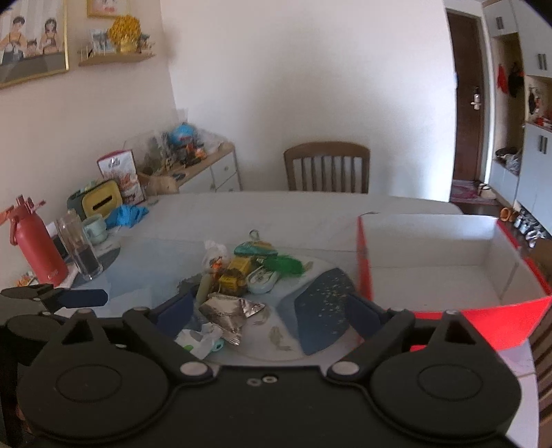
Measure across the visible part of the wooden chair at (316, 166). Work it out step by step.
Real size ≈ 44.6 cm
Endpoints: (284, 165), (370, 168)
Size in the image = √((370 − 284)² + (168 − 165)²) = 86 px
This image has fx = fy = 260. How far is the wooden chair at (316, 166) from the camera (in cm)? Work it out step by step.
Distance = focal length × real size / size in the image = 260 × 44.6 / 86 = 134.8 cm
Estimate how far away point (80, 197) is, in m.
0.704
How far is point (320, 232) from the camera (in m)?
0.579
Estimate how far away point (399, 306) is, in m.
0.356
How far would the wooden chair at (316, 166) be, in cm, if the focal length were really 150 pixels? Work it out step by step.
Distance = focal length × real size / size in the image = 150 × 44.6 / 86 = 77.8 cm
